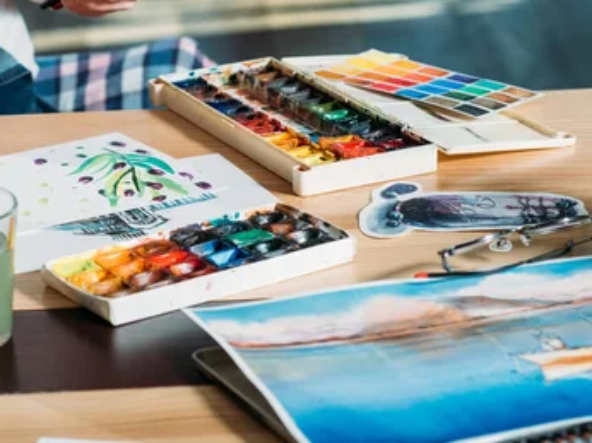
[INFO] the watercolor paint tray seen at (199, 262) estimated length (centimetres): 18
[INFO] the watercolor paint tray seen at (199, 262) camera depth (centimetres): 118
